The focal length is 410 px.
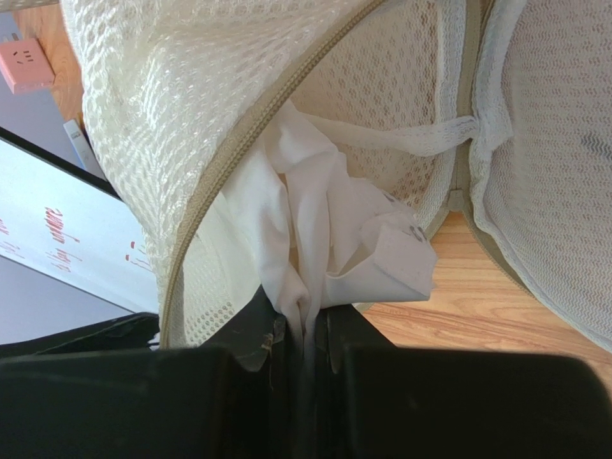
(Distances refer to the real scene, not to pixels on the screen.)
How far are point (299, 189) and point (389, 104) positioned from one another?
0.079 meters

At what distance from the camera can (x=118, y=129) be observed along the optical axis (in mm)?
135

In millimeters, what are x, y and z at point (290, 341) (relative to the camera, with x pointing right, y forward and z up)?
(-3, 88, -24)

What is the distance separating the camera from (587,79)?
12.7cm

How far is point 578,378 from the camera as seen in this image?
32 millimetres

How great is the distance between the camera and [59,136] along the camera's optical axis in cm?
74.5

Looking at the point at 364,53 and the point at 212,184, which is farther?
the point at 364,53

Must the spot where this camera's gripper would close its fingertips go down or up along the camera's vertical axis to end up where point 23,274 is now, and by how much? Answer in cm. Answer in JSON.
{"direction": "down", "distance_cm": 6.2}

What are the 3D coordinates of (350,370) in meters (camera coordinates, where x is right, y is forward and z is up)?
(0.004, 0.034, -0.012)

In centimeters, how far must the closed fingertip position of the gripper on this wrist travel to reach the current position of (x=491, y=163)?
8.5

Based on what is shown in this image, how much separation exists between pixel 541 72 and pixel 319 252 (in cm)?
10.3

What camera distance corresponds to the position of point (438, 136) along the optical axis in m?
0.163

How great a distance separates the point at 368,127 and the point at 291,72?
0.068 meters

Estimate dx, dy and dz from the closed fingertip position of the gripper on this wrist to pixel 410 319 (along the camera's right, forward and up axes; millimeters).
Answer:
(62, 96, -37)

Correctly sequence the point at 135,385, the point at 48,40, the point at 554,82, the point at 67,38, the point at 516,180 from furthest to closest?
the point at 48,40
the point at 67,38
the point at 516,180
the point at 554,82
the point at 135,385

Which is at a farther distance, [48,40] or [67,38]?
[48,40]

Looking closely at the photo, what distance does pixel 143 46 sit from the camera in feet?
0.398

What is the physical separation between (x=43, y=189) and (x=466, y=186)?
0.273m

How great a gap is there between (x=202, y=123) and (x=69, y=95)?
0.647 meters

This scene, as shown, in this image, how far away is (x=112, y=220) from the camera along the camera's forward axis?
0.295m

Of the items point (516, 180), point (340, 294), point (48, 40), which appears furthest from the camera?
point (48, 40)

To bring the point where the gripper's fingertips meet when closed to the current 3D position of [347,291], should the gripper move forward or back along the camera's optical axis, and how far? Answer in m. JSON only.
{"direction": "back", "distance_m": 0.052}

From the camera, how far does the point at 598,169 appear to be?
134 millimetres

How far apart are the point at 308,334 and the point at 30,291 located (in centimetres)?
79.9

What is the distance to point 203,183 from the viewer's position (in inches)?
3.95

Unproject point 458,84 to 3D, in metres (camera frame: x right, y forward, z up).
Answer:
(0.058, 0.156, 0.055)
